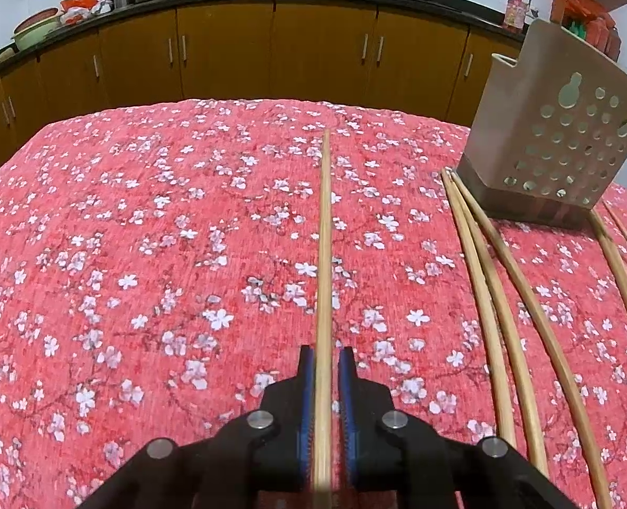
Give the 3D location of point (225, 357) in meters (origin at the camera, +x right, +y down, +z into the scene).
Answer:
(-0.036, 0.041, 0.124)

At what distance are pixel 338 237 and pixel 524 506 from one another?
0.498 feet

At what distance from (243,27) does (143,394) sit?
127.4 centimetres

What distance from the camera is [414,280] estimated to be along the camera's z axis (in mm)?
159

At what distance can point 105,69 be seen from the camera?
1010 mm

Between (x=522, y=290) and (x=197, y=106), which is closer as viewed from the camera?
(x=522, y=290)

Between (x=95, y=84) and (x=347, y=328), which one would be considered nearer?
(x=347, y=328)

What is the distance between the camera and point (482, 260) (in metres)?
0.169

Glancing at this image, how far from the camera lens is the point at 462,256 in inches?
6.88

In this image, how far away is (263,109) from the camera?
0.291 m

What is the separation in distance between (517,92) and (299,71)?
3.866 ft

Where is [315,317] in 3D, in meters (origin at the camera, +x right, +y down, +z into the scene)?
(0.001, 0.027, 0.139)

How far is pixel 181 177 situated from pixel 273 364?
15.1cm

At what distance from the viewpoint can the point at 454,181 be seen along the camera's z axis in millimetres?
222

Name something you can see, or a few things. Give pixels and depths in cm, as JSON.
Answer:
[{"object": "beige perforated utensil holder", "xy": [560, 135], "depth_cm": 15.1}, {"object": "red floral cloth", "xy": [142, 278], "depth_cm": 14.8}, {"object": "wooden chopstick", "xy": [324, 251], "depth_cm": 16.6}]

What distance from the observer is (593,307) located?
153 millimetres

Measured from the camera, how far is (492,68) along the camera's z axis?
0.163 meters

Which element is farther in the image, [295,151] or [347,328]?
[295,151]
